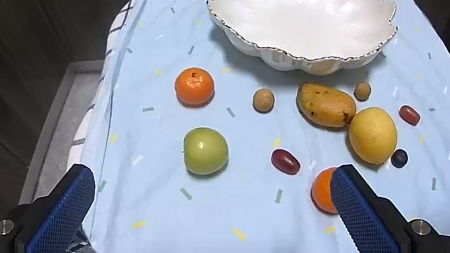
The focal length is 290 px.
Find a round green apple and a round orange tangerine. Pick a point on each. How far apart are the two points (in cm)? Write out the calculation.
Round green apple: at (206, 150), depth ≈ 26.9 cm
Round orange tangerine: at (193, 84), depth ≈ 33.2 cm
Gap across the image ≈ 6.4 cm
Depth gap = 33.2 − 26.9 = 6.3 cm
Straight-line distance = √(gap across the image² + depth gap²) = √(6.4² + 6.3²) = 9.0 cm
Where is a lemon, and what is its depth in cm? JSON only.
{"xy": [373, 133], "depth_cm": 25.7}
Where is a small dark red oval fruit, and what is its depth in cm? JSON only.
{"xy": [281, 158], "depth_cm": 28.3}
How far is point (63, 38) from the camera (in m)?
0.909
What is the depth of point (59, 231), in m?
0.073
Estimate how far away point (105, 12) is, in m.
0.830
